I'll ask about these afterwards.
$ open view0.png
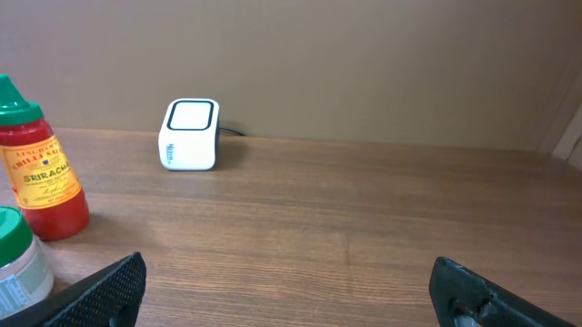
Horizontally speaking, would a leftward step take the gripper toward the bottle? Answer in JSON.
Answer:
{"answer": true}
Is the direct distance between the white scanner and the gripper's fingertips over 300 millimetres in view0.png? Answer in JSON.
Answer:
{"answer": true}
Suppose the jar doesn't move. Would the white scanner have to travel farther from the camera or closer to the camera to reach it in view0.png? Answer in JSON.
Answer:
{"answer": "closer"}
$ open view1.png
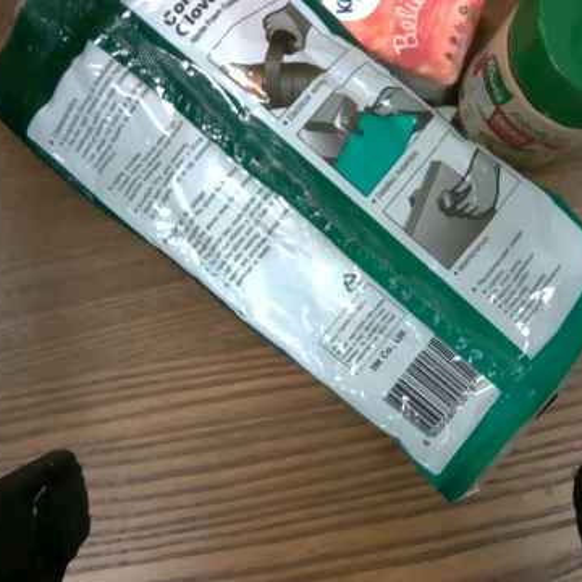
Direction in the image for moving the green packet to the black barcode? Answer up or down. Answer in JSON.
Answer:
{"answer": "down"}
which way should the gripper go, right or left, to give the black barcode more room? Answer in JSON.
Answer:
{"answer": "left"}
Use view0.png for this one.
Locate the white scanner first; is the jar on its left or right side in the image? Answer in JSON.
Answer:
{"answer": "left"}
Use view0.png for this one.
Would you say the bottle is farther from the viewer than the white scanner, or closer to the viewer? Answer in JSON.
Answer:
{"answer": "closer"}
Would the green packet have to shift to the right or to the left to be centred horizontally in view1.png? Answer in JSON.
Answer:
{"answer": "left"}
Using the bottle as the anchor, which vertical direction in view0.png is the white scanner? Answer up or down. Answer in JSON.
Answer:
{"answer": "up"}
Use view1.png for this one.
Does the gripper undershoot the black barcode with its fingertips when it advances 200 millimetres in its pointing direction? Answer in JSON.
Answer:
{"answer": false}
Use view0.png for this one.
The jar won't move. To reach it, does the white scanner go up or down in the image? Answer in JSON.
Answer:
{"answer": "down"}
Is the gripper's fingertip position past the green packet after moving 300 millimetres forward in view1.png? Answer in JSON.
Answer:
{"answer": true}
